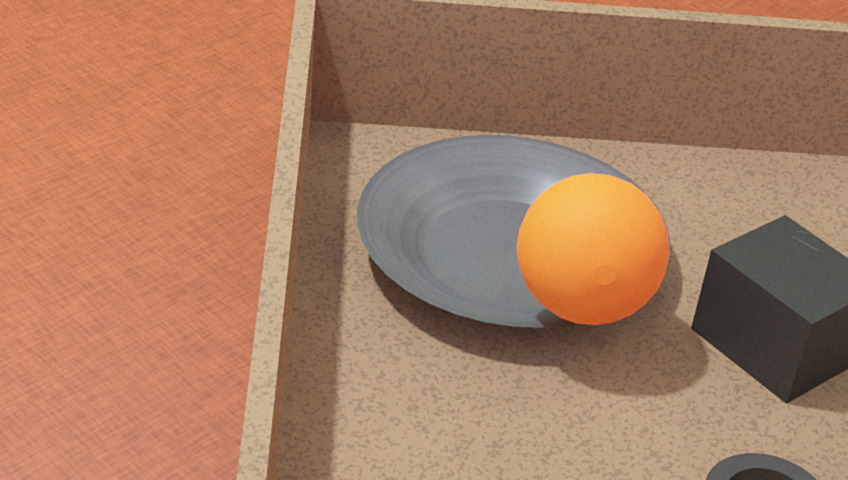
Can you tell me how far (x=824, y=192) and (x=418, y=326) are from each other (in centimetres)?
23.5

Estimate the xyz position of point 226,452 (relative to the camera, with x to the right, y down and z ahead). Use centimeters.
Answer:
(-7.6, 8.2, 57.8)

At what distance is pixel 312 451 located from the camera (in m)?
0.578

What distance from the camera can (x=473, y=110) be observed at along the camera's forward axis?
755 millimetres

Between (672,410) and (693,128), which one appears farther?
(693,128)

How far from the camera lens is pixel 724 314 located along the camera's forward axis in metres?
0.635

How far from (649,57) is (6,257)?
1.044ft

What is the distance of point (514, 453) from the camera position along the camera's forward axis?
58.7 cm

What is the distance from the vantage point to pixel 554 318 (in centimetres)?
62.7

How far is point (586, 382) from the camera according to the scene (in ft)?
2.042

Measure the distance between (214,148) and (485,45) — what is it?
14.1cm

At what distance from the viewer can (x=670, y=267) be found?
0.688m

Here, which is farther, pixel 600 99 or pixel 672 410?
pixel 600 99

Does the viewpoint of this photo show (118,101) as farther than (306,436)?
Yes

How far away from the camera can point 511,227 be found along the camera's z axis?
2.281ft

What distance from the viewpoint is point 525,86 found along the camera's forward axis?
2.451 ft

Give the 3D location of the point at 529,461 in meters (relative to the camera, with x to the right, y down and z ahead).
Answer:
(0.041, 0.086, 0.584)

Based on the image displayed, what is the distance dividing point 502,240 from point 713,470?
16.8cm

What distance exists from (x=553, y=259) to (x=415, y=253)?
0.097 m

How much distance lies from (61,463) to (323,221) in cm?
18.1

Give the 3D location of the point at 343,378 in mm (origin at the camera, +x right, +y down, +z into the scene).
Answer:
(-33, 56, 612)
